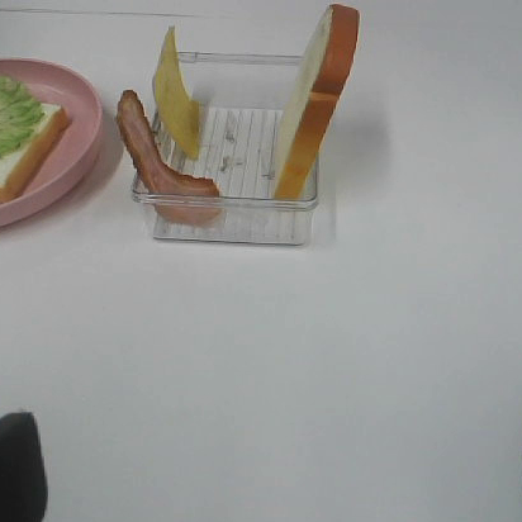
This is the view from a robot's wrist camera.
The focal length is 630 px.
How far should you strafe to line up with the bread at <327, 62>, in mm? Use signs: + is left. -41
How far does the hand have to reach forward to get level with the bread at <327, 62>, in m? 0.337
